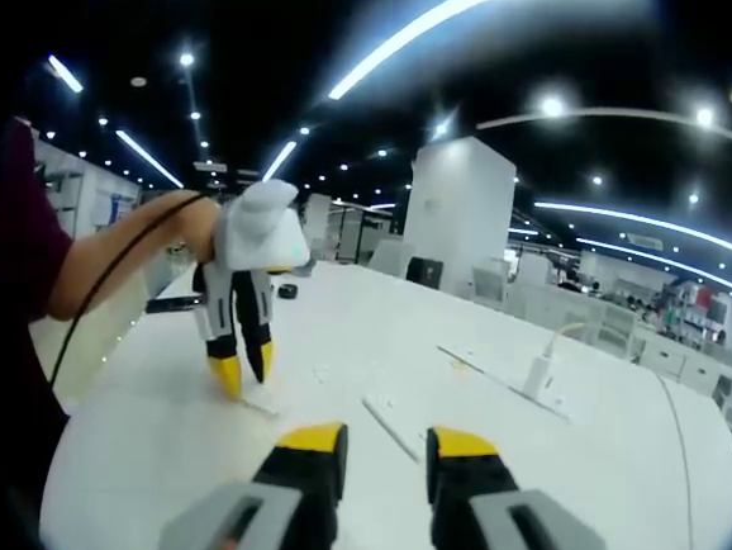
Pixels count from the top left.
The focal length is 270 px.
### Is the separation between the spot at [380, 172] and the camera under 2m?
No.

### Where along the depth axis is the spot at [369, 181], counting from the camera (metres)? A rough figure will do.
5.34m.

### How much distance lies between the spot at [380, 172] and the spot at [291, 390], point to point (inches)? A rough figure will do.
205in.

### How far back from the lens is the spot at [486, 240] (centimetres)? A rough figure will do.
317cm.

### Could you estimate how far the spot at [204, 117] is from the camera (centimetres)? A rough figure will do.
307cm.

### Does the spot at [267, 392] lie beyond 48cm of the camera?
No.

